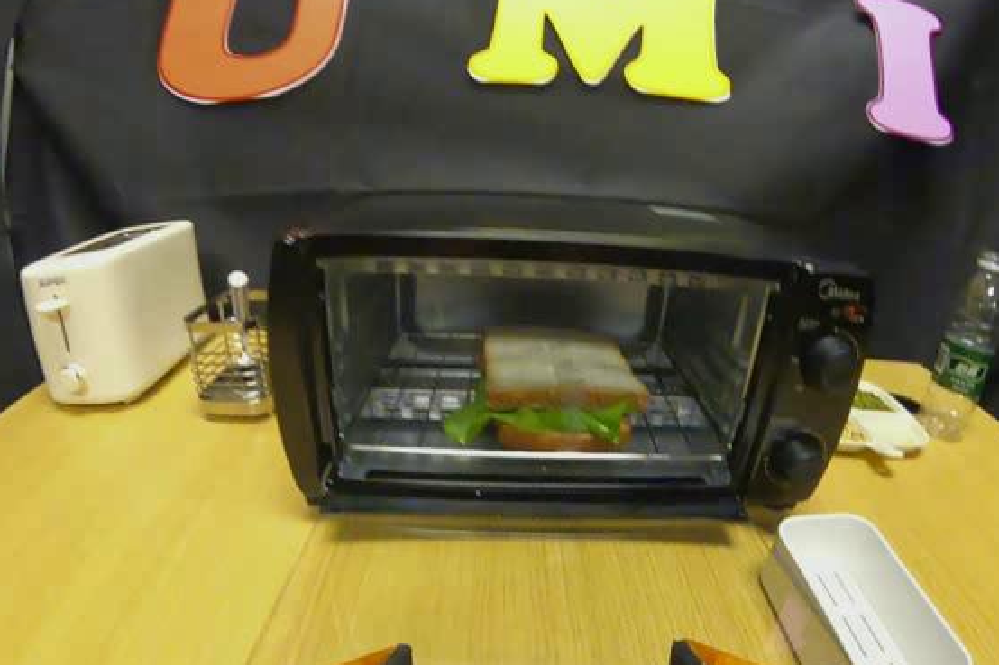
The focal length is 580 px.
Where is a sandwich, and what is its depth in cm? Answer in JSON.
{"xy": [556, 395], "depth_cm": 32.2}
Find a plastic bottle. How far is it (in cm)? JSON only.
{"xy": [972, 332], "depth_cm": 42.5}
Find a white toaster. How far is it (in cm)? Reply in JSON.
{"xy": [107, 287], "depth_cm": 36.4}
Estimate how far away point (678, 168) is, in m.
0.640
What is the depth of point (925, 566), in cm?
31.3
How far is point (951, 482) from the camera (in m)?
0.407
